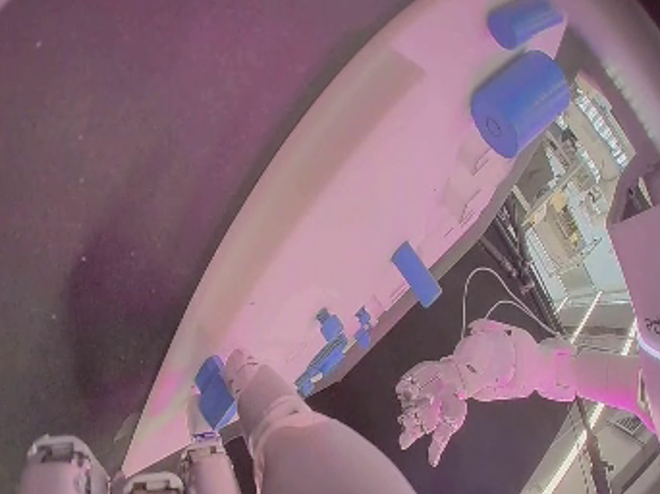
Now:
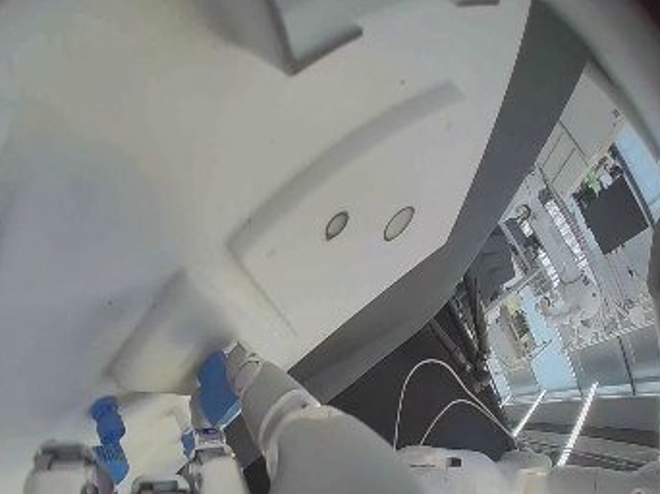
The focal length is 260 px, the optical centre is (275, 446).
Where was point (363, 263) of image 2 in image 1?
[451, 235]
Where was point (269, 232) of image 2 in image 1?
[432, 240]
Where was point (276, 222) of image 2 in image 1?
[435, 237]
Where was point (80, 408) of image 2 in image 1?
[356, 307]
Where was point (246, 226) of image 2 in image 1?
[425, 238]
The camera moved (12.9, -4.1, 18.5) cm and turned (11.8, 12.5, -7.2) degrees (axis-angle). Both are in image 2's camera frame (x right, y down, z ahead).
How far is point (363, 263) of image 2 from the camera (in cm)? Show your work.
Same point in image 1: (451, 235)
Lens distortion: too large to triangulate
Depth ≈ 13.6 cm
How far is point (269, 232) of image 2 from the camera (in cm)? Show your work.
Same point in image 1: (432, 240)
Lens distortion: too large to triangulate
Depth ≈ 8.1 cm
